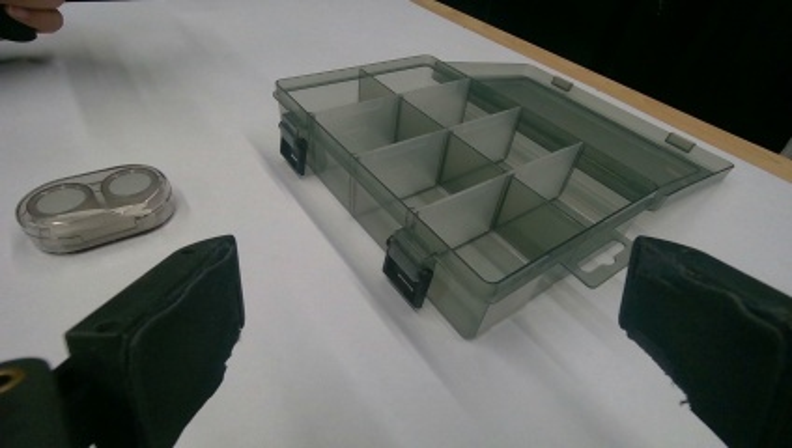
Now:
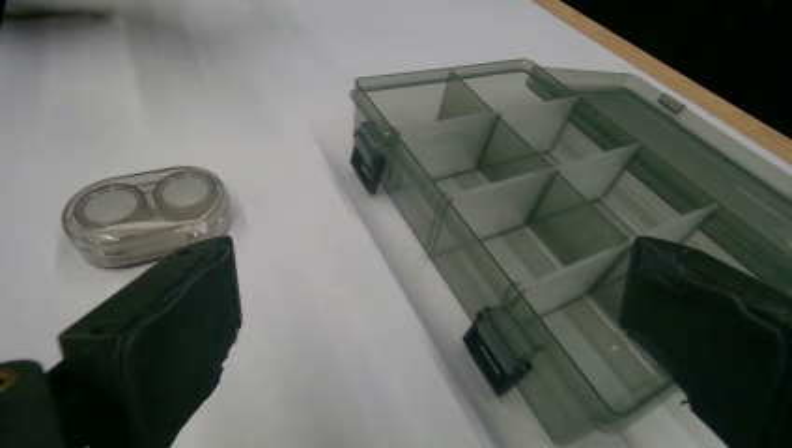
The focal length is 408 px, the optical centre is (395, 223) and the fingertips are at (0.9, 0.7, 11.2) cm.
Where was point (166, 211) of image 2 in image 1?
[112, 200]
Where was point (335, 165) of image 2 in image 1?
[267, 157]
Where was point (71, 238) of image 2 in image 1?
[25, 227]
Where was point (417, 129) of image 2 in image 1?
[331, 114]
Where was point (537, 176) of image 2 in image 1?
[433, 136]
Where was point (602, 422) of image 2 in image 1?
[489, 297]
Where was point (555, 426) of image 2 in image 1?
[462, 324]
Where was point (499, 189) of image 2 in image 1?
[402, 148]
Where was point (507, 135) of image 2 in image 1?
[411, 112]
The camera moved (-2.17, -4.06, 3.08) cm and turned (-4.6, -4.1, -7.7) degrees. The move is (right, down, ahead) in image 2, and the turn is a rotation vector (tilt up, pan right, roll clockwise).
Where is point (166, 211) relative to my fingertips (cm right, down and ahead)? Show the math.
Match in image 1: (112, 200)
Lens distortion: small
With the camera's turn undone = (112, 200) rotated by (4.6, 4.1, 7.7) degrees = (158, 134)
Shift in y = 134 - 211 = -77 px
Pixels from centre = 134 - 223 = -89 px
Depth = (focal length · move down - pixels from centre · move ahead) / shift = (408 · (-4.06) - (-89) · 3.08) / (-77) = (-1656.48 - (-274.12)) / (-77) = -1382.36 / (-77) = 18.0 cm
Right of the camera = (x - centre x) · depth / focal length = (166 - 395) · 18.0 / 408 = -10.1 cm
Down from the camera = (y - centre y) · depth / focal length = (211 - 223) · 18.0 / 408 = -0.5 cm
Offset = (right, down, depth) - fingertips = (-10.1, -0.5, 18.0) - (0.9, 0.7, 11.2) = (-11.0, -1.2, 6.8) cm
Between the fingers? no
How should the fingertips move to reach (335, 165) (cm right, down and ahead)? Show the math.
Match in image 1: (267, 157)
Lens distortion: small
With the camera's turn undone = (267, 157) rotated by (4.6, 4.1, 7.7) degrees = (308, 110)
Shift in y = 110 - 165 = -55 px
Pixels from centre = 110 - 223 = -113 px
Depth = (focal length · move down - pixels from centre · move ahead) / shift = (408 · (-4.06) - (-113) · 3.08) / (-55) = (-1656.48 - (-348.04)) / (-55) = -1308.44 / (-55) = 23.8 cm
Right of the camera = (x - centre x) · depth / focal length = (335 - 395) · 23.8 / 408 = -3.5 cm
Down from the camera = (y - centre y) · depth / focal length = (165 - 223) · 23.8 / 408 = -3.4 cm
Offset = (right, down, depth) - fingertips = (-3.5, -3.4, 23.8) - (0.9, 0.7, 11.2) = (-4.4, -4.1, 12.6) cm
Between the fingers? no
